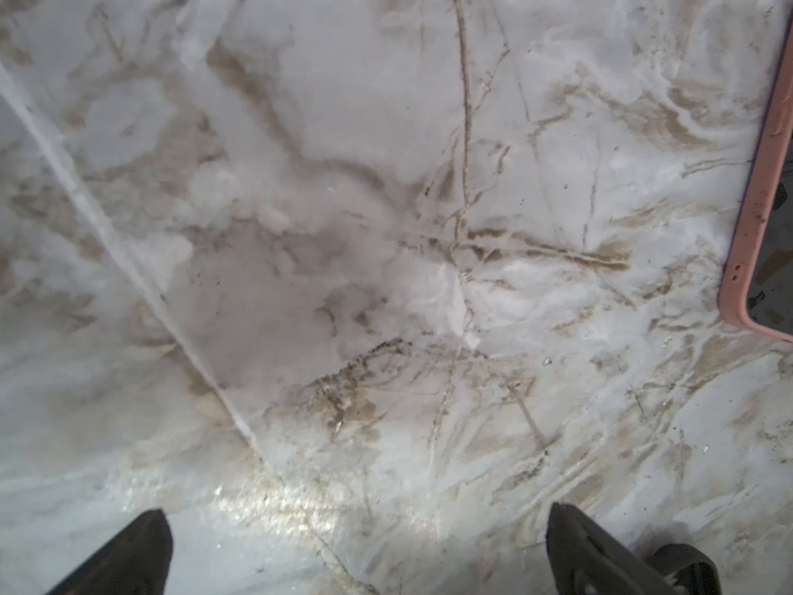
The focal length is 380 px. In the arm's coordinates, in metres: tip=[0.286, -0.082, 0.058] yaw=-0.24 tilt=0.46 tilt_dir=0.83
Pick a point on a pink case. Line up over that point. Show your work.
Pink case: pixel (785, 100)
Where the gripper would land: (324, 449)
Error right in the image ≈ 0.208 m
Error up in the image ≈ 0.135 m
Image right, in the arm's axes = (cos(yaw), sin(yaw)) = (cos(-0.24), sin(-0.24)) = (0.971, -0.238)
Image up, in the arm's axes = (-sin(yaw), cos(yaw)) = (0.238, 0.971)
Move = error right × image right + error up × image up = 0.208 × (0.971, -0.238) + 0.135 × (0.238, 0.971) = (0.234, 0.082) m
Goal = tip + move = (0.286, -0.082) + (0.234, 0.082) = (0.520, 0.000) m
Distance to move = √(0.234² + 0.082²) = 0.248 m
Already lined up (within 0.02 m)? 0.248 ≥ 0.02, so no
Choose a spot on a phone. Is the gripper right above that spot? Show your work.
Phone: pixel (789, 305)
Where the gripper would land: (324, 449)
Error right in the image ≈ 0.218 m
Error up in the image ≈ 0.049 m
Image right, in the arm's axes = (cos(yaw), sin(yaw)) = (cos(-0.24), sin(-0.24)) = (0.971, -0.238)
Image up, in the arm's axes = (-sin(yaw), cos(yaw)) = (0.238, 0.971)
Move = error right × image right + error up × image up = 0.218 × (0.971, -0.238) + 0.049 × (0.238, 0.971) = (0.223, -0.004) m
Goal = tip + move = (0.286, -0.082) + (0.223, -0.004) = (0.509, -0.086) m
Distance to move = √(0.223² + (-0.004)²) = 0.223 m
Lined up (within 0.02 m)? 0.223 ≥ 0.02, so no
